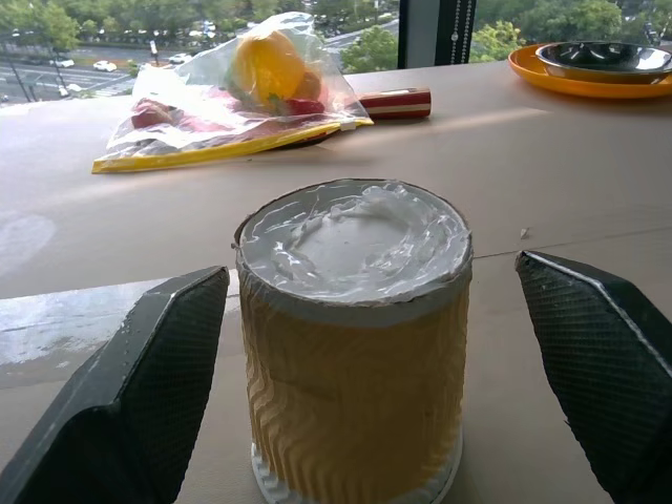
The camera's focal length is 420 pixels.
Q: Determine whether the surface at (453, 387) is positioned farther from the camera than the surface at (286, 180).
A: No
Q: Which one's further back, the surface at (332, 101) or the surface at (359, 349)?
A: The surface at (332, 101)
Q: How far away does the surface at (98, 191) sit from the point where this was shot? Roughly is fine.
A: Roughly 12 inches
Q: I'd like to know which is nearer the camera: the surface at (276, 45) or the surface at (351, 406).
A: The surface at (351, 406)
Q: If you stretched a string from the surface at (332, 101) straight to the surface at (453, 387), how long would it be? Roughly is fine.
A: Roughly 12 inches
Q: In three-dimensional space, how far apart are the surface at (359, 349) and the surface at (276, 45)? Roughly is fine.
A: Roughly 14 inches
